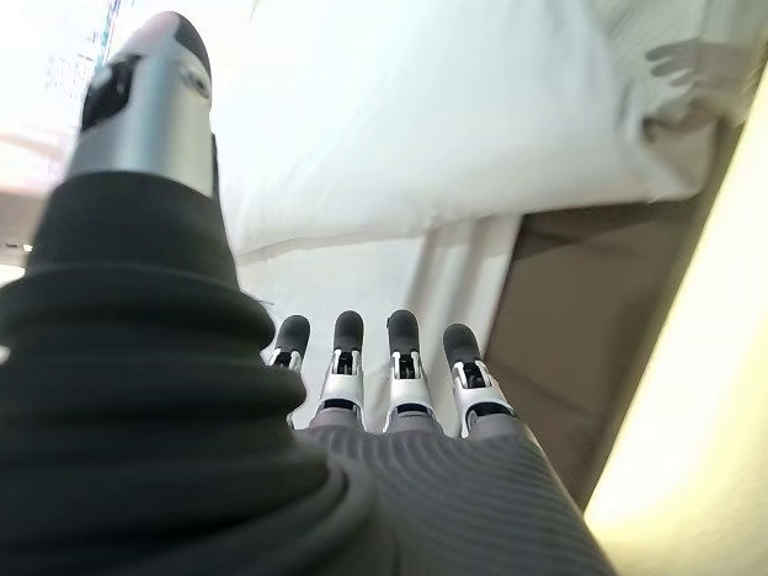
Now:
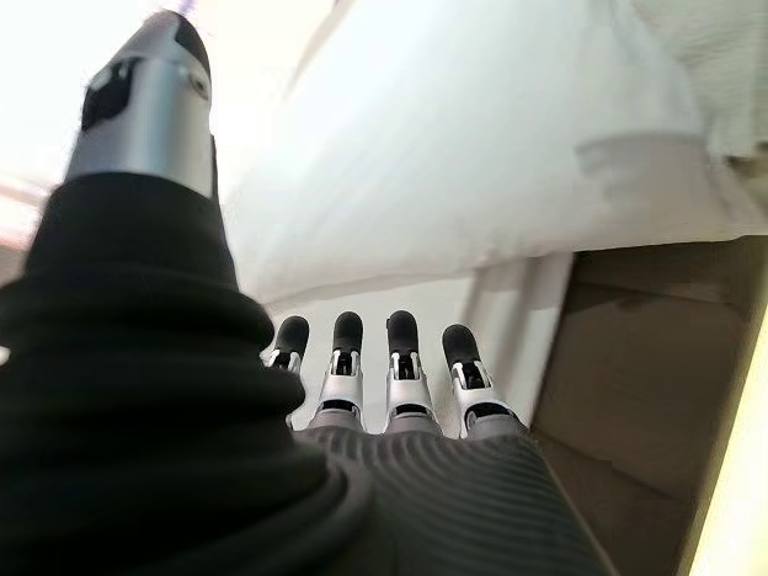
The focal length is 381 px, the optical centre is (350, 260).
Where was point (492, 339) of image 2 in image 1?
[446, 289]
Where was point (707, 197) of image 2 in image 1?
[623, 164]
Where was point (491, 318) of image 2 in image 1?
[445, 271]
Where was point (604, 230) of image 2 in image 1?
[533, 197]
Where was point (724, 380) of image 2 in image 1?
[635, 320]
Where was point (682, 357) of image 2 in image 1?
[603, 299]
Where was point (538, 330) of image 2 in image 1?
[487, 278]
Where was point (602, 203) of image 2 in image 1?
[529, 173]
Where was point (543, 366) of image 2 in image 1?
[491, 307]
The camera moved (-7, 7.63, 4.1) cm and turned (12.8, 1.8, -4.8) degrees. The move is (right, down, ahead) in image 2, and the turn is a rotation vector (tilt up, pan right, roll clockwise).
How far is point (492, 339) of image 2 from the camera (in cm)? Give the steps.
Match in image 1: (446, 289)
Lens distortion: small
With the camera's turn undone = (446, 289) rotated by (-12.8, -1.8, 4.8) degrees = (431, 385)
Shift in x = 431 − 492 = -61 px
Pixels from centre = 431 − 350 = 81 px
Depth = (focal length × move right − pixels from centre × move ahead) ÷ shift = (381 × (-7) − 81 × 4.1) ÷ (-61) = (-2667 − 332.1) ÷ (-61) = -2999.1 ÷ (-61) = 49.2 cm
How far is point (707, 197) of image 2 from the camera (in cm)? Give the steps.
Match in image 1: (623, 164)
Lens distortion: too large to triangulate
Estimated depth ≈ 37.1 cm
